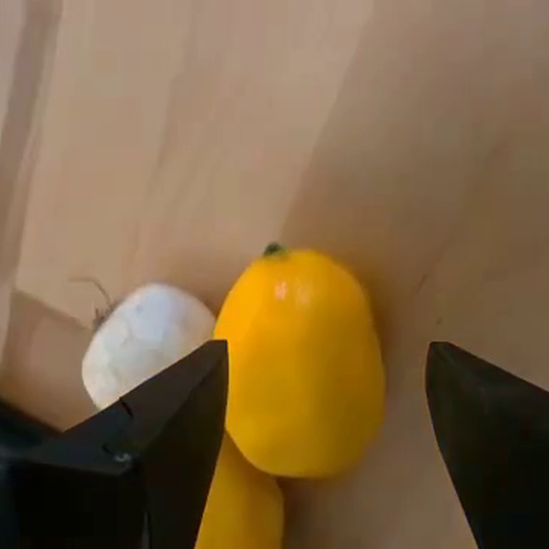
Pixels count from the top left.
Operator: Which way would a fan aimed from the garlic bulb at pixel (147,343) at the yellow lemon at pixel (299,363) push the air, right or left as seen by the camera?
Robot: Right
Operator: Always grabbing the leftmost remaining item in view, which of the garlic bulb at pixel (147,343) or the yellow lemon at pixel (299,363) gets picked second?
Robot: The yellow lemon
